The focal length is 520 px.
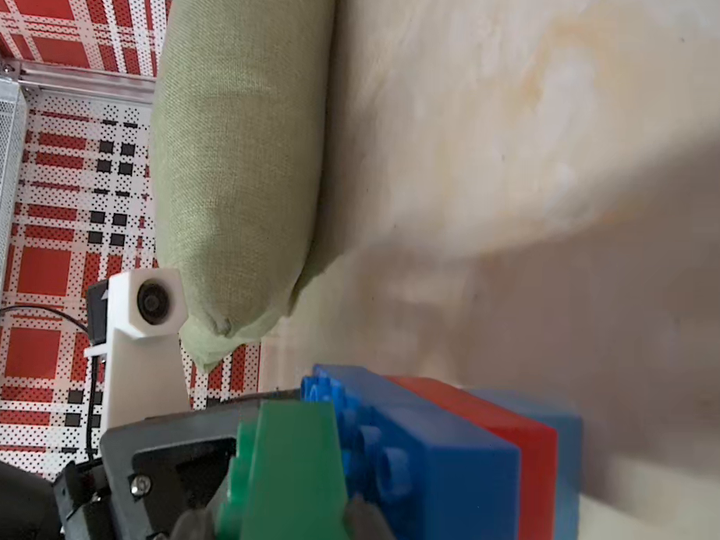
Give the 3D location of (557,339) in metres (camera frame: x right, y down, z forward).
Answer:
(0.056, 0.019, 0.166)

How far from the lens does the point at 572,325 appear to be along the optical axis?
16.1cm

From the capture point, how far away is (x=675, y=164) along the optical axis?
0.13 metres

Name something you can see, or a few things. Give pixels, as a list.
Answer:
- green brick (298, 442)
- red brick (524, 481)

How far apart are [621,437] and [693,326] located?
3.2 centimetres

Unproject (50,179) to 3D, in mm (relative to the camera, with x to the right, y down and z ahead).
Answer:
(-488, -133, 752)

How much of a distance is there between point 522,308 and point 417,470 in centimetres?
8.6

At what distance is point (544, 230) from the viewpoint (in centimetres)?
17.6

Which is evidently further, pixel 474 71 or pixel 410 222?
pixel 410 222

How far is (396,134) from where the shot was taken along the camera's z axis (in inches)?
12.01

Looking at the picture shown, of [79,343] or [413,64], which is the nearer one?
[413,64]

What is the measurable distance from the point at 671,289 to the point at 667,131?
0.113ft

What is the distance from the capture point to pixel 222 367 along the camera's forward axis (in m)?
0.81

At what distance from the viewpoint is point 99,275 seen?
2.499 feet

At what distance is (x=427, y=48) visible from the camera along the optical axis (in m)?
0.27

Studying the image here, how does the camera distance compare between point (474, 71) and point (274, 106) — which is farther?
point (274, 106)

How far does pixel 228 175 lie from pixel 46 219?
575mm

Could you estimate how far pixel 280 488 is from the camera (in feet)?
0.33
